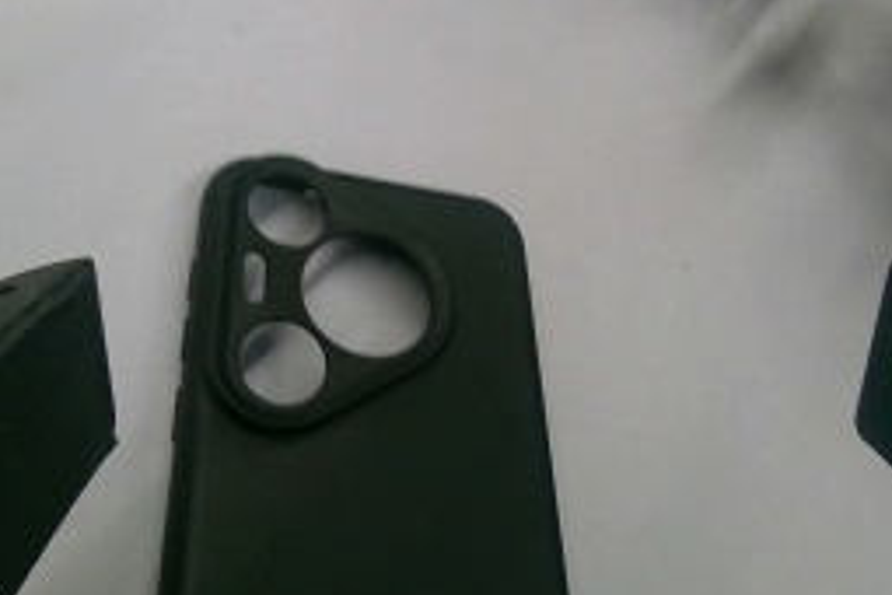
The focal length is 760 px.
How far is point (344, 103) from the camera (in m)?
0.203
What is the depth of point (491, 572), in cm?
14.5
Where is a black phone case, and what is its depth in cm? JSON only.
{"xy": [362, 575], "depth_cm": 13.6}
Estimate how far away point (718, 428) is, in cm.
19.4
